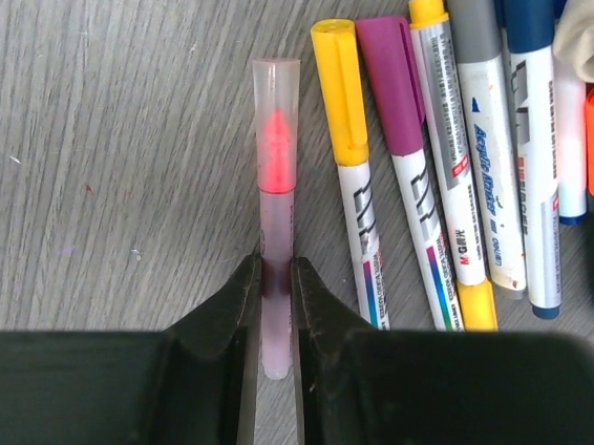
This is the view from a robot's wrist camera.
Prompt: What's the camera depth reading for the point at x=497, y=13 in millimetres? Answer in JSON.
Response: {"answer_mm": 111}

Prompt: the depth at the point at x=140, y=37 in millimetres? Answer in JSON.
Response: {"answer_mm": 114}

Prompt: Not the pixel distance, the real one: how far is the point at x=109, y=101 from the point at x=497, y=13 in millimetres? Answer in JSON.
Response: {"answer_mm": 112}

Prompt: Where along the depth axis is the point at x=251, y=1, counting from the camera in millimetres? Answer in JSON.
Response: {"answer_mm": 113}

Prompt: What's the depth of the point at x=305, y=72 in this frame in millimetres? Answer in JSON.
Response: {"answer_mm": 124}

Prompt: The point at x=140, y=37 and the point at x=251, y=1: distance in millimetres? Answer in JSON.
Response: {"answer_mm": 33}

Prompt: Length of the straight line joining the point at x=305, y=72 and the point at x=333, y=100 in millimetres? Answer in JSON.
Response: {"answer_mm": 14}

